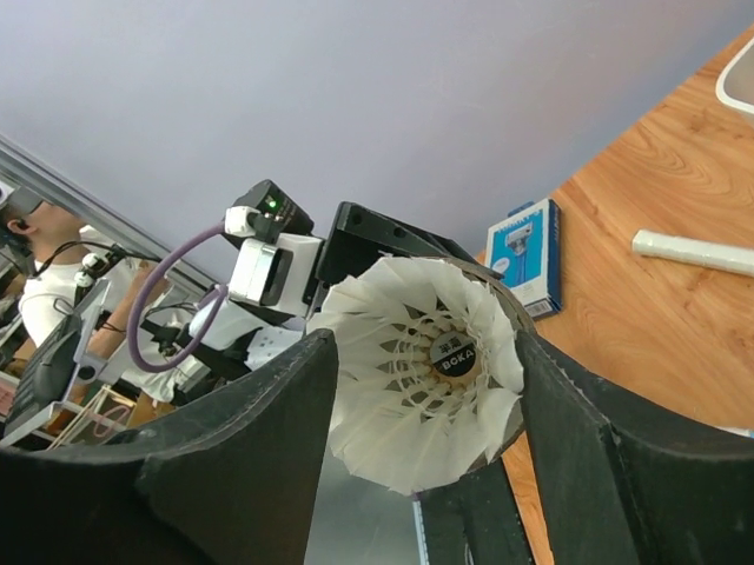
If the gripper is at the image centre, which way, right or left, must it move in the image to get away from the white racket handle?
Left.
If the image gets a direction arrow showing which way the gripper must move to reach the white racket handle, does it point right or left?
Right.
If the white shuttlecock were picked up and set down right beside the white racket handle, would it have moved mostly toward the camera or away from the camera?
Away from the camera.
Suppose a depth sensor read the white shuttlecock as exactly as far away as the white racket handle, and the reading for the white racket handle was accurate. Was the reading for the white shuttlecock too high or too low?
Too high.
